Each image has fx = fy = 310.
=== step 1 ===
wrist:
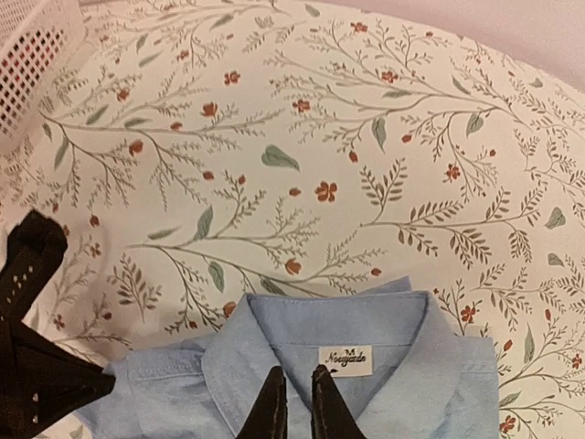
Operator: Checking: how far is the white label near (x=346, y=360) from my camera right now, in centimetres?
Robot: 19.1 cm
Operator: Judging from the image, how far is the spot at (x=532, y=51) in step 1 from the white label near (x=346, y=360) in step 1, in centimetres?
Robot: 40.0 cm
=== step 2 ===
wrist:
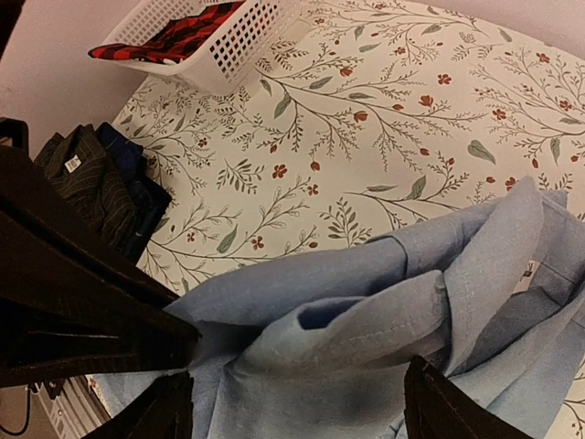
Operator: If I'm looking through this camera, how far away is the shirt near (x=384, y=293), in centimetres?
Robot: 8.2 cm
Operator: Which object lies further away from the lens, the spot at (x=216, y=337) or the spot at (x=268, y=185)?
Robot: the spot at (x=268, y=185)
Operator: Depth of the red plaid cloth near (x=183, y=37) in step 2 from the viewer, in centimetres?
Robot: 43.8 cm
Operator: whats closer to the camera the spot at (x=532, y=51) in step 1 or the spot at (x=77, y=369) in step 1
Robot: the spot at (x=77, y=369) in step 1
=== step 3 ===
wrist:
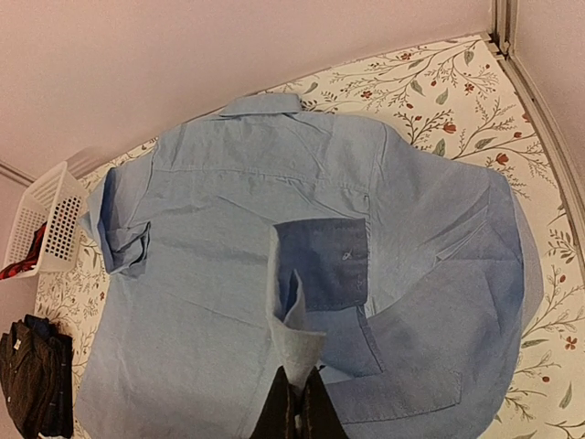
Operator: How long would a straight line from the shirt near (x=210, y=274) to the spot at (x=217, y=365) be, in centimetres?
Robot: 11.9 cm
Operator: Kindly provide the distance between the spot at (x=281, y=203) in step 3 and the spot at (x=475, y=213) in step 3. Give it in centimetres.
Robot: 22.9 cm
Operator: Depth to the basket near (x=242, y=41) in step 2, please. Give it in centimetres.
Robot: 34.3 cm
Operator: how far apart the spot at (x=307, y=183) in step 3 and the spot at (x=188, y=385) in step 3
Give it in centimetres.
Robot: 30.5 cm
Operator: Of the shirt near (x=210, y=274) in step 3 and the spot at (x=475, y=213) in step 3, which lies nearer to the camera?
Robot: the spot at (x=475, y=213) in step 3
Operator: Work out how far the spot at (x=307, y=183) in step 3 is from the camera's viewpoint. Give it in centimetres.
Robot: 38.2 cm
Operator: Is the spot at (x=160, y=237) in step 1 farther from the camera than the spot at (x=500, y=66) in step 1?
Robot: no
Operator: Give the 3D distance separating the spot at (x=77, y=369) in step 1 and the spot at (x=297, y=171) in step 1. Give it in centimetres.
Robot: 21.0 cm
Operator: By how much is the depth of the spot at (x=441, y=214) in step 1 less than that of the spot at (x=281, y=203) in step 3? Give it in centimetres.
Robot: 16.7 cm
